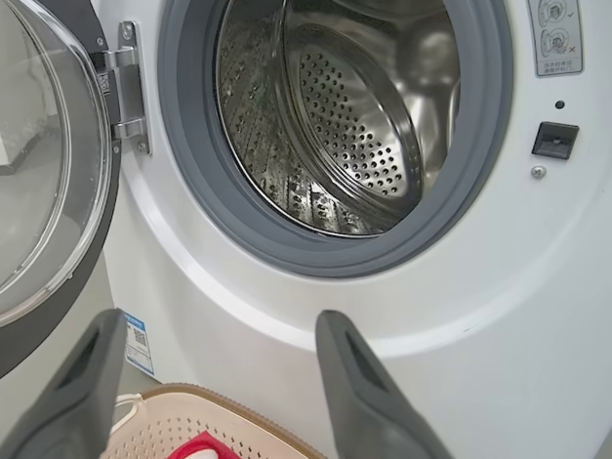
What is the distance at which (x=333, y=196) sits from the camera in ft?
2.478

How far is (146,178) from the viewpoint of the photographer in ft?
1.767

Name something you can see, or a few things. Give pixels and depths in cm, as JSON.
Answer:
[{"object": "basket", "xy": [284, 448], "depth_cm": 49.7}, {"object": "drum", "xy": [343, 91], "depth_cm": 73.1}]

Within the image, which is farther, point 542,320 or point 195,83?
point 195,83

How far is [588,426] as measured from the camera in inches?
14.98

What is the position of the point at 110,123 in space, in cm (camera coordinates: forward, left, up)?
(46.9, 20.1, 11.0)

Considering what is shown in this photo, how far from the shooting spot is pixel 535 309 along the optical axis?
1.210 ft

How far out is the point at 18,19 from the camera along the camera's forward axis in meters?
0.356

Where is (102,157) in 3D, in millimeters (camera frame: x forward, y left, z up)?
(465, 208, 74)

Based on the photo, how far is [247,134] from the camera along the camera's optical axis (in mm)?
690

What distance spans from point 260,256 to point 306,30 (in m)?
0.363

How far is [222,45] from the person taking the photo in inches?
19.81

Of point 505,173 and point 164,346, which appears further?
point 164,346

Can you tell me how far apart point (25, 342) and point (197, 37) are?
0.339m

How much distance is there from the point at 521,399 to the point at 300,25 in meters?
0.537

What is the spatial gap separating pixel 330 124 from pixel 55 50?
43.9 centimetres

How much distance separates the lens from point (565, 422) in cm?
38.8

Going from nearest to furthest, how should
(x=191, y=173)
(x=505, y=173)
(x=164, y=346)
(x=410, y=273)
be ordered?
(x=505, y=173), (x=410, y=273), (x=191, y=173), (x=164, y=346)
